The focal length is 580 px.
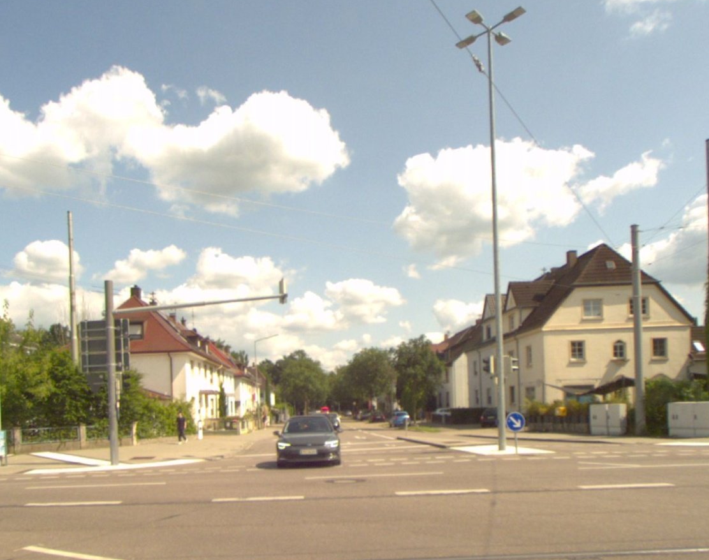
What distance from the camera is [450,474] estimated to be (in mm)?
12367

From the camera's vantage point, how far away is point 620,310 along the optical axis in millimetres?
44322

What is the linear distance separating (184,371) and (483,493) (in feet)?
117

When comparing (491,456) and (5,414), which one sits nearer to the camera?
(491,456)

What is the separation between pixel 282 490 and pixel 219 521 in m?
3.26

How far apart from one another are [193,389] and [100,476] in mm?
27271

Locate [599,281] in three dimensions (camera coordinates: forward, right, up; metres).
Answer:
(44.50, 17.25, -0.48)

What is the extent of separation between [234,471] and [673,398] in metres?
20.1

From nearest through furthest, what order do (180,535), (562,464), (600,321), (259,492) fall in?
1. (180,535)
2. (259,492)
3. (562,464)
4. (600,321)

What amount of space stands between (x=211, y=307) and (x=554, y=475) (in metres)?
12.8

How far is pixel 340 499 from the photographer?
885 centimetres

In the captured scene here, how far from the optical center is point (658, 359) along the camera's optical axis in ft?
144

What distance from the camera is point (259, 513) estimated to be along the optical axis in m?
8.13

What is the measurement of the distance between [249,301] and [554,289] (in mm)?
34734

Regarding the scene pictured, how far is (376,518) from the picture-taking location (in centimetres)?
749

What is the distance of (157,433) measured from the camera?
30.4 metres

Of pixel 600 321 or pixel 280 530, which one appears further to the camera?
pixel 600 321

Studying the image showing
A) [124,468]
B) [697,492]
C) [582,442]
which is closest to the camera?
[697,492]

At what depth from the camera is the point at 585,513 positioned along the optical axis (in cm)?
764

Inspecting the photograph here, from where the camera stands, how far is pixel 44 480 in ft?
47.3

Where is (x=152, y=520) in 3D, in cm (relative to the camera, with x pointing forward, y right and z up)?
(776, -298, -346)

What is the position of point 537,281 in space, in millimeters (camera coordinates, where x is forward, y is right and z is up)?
(51396, 14899, -474)

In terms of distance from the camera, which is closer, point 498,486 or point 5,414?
point 498,486
